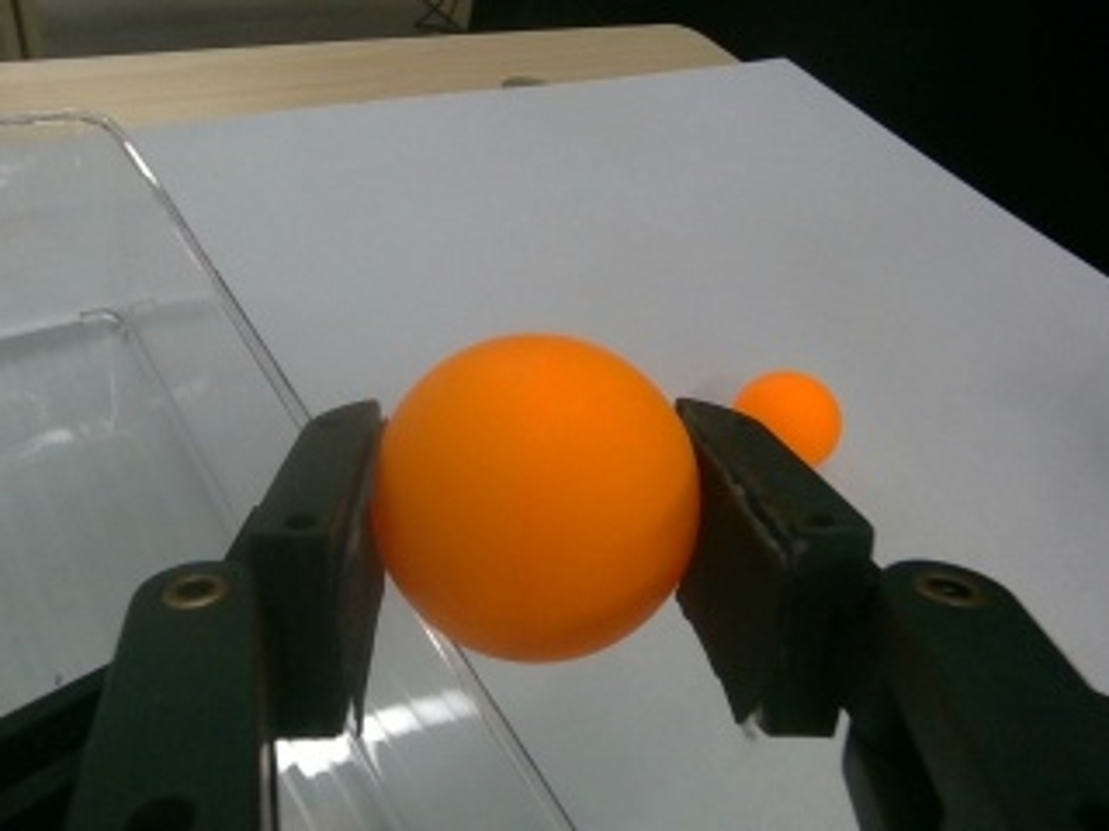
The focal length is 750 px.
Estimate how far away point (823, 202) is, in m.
0.461
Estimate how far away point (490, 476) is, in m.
0.072
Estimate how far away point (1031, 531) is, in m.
0.315
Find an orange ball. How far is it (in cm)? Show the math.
Position in the image: (788, 399)
Edges: (756, 378), (835, 439)
Apparent size = sqrt((835 - 756)^2 + (439 - 378)^2) = 100 px
Actual size: about 3.6 cm
Depth = focal length * actual size / apparent size = 750 * 3.6 / 100 = 27.0 cm
